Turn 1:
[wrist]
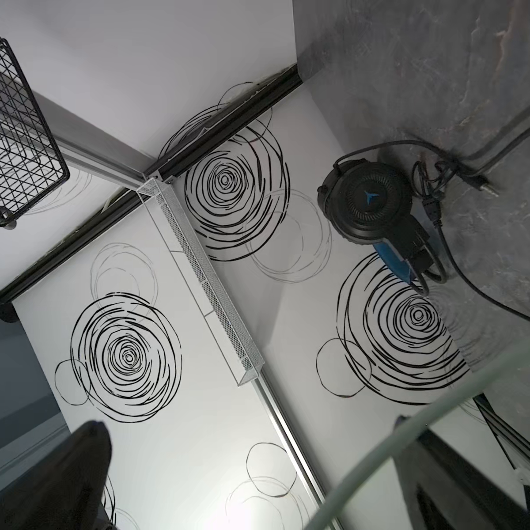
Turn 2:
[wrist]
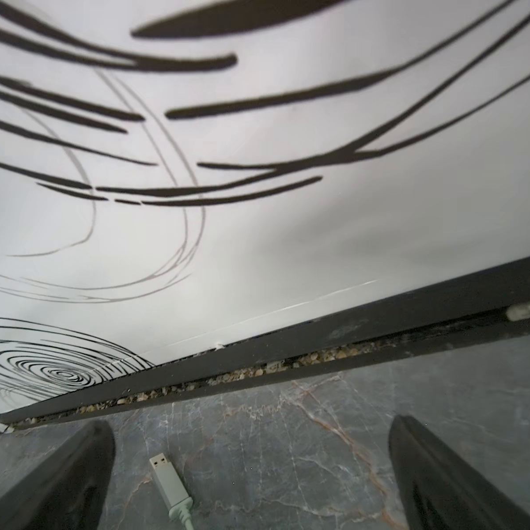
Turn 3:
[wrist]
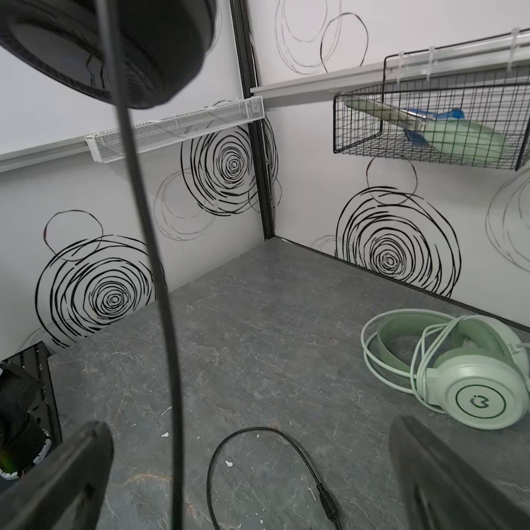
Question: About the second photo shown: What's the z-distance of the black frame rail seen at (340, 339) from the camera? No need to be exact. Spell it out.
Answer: twenty-one centimetres

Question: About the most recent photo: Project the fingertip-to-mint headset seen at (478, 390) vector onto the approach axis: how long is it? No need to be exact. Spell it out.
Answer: twenty centimetres

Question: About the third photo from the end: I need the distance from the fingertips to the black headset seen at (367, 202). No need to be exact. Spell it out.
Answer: thirty-four centimetres

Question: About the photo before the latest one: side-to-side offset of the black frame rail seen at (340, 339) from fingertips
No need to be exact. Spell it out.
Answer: right six centimetres

